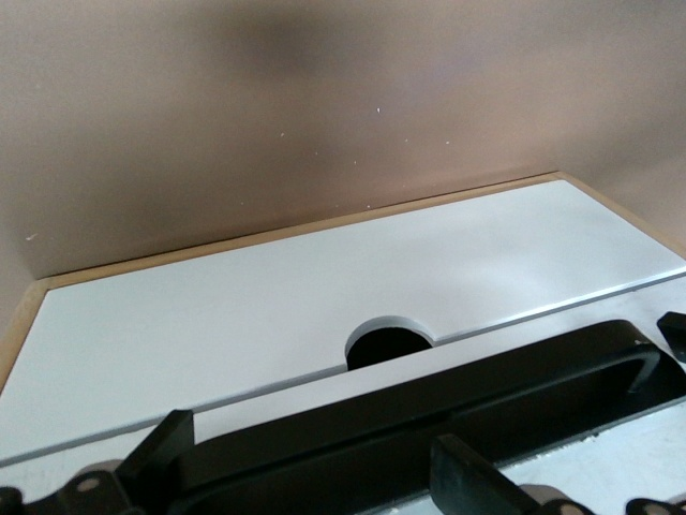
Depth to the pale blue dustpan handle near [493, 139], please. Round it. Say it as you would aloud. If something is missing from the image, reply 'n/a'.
n/a
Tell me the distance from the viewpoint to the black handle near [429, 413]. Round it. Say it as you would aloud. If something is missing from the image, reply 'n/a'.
fourteen centimetres
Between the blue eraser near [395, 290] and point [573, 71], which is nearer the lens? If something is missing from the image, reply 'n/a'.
n/a
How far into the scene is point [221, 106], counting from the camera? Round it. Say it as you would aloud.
twenty-one centimetres
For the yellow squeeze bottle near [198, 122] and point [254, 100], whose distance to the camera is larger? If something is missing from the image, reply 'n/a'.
n/a
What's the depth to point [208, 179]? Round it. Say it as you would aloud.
twenty-three centimetres
